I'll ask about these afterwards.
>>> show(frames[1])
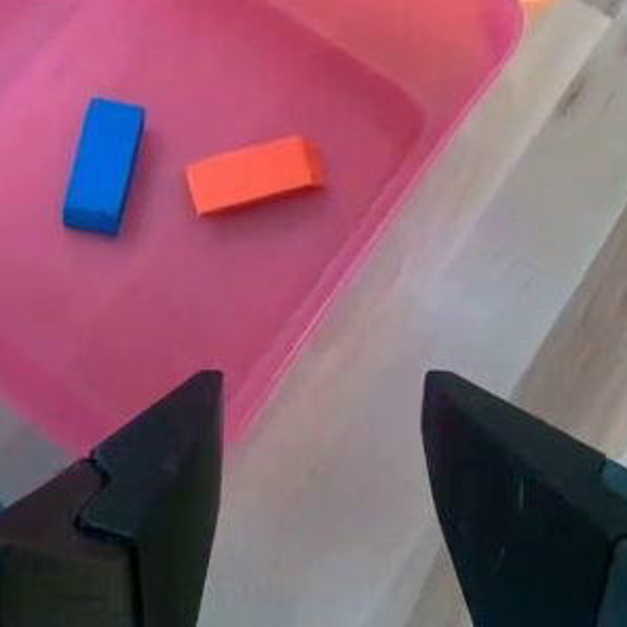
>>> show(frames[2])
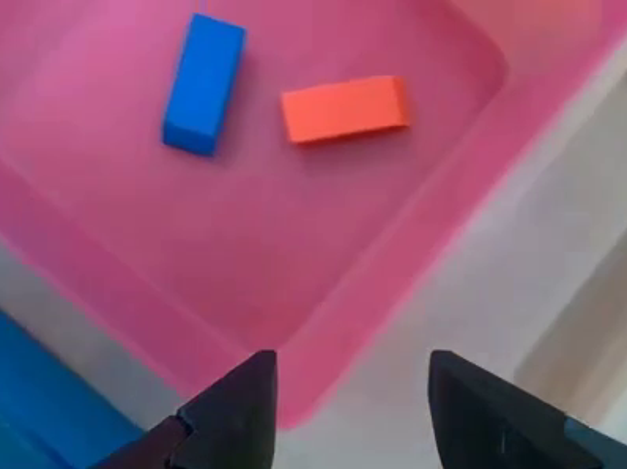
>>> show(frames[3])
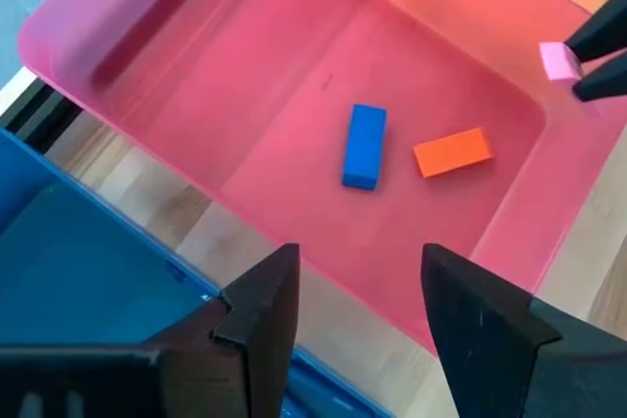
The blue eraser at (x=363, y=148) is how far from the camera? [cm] 24.1 centimetres.
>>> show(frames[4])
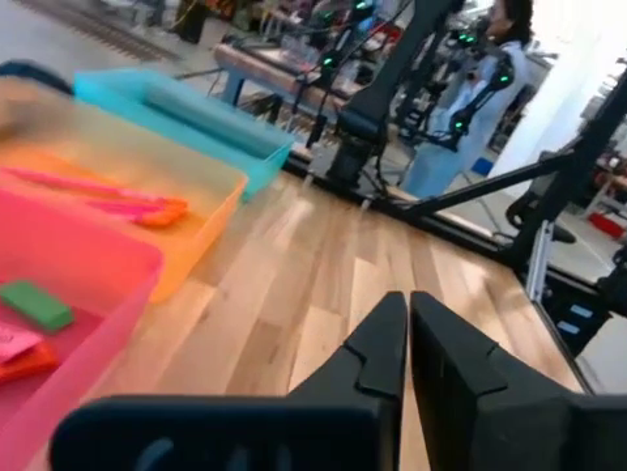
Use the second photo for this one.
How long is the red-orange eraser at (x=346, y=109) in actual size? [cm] I'd put the red-orange eraser at (x=346, y=109) at 4.9 centimetres.
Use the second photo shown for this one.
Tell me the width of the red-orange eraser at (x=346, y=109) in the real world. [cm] 2.1 centimetres, roughly.
